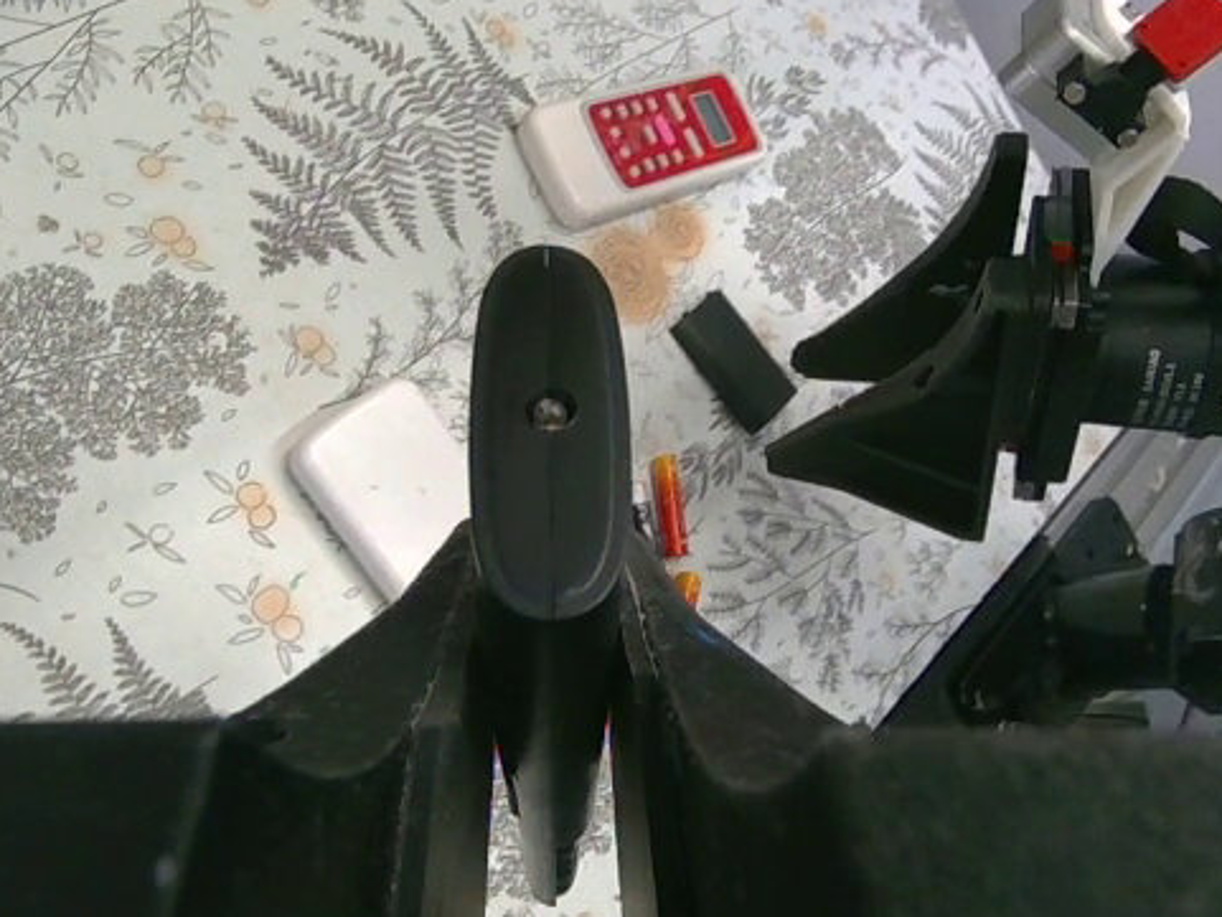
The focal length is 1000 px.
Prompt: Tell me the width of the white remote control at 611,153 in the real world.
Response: Close to 52 millimetres.

